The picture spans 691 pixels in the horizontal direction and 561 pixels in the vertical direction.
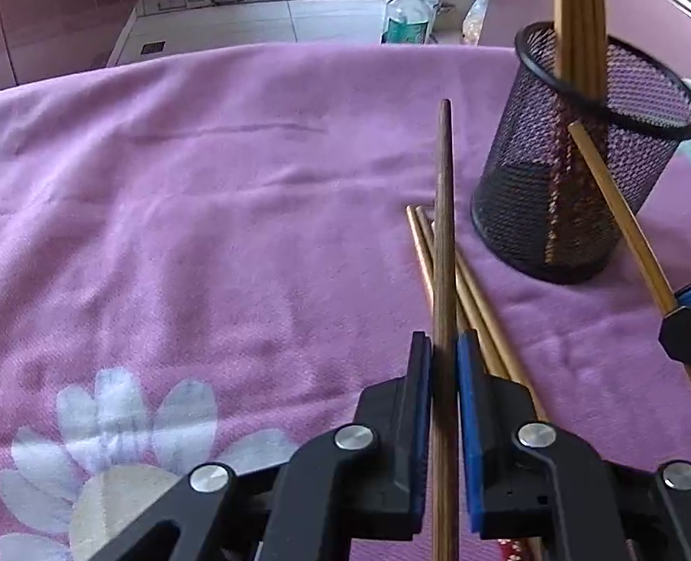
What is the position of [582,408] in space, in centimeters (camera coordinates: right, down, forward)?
(9.5, 5.6, 17.3)

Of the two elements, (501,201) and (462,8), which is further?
(462,8)

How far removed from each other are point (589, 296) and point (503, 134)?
0.089 meters

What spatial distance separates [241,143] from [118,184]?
0.244 feet

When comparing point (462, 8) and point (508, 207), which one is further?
point (462, 8)

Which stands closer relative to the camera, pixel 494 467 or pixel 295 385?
pixel 494 467

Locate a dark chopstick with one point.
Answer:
(443, 220)

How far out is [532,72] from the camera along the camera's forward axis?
0.494ft

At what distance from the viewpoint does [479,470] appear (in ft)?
0.246

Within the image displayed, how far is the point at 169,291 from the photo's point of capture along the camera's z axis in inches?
7.80

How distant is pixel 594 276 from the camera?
213mm

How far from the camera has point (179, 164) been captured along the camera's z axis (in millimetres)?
243

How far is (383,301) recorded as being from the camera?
202mm

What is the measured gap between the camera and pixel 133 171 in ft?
0.782

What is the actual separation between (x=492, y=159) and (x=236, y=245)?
0.128 m

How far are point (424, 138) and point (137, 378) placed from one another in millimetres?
204

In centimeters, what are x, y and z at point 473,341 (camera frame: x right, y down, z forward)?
(3.1, 1.5, 11.0)

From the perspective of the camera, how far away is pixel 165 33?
1.827 m
